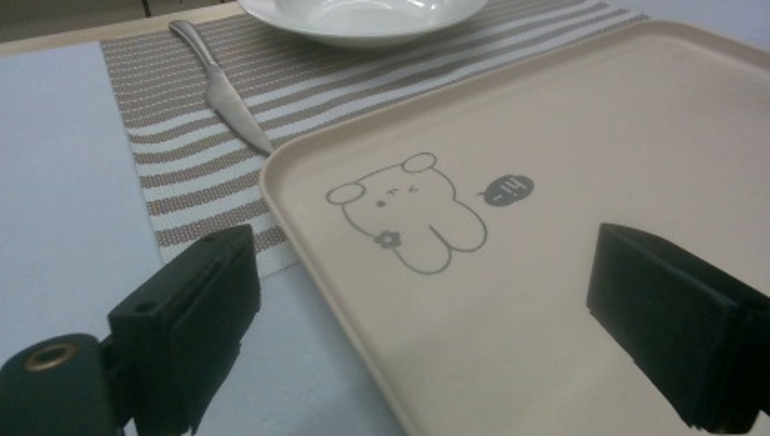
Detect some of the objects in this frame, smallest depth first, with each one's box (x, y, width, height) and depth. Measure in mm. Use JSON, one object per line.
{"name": "beige tray", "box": [262, 22, 508, 414], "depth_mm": 190}
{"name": "striped placemat", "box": [102, 0, 545, 276], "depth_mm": 216}
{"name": "silver knife", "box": [169, 20, 105, 134], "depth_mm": 271}

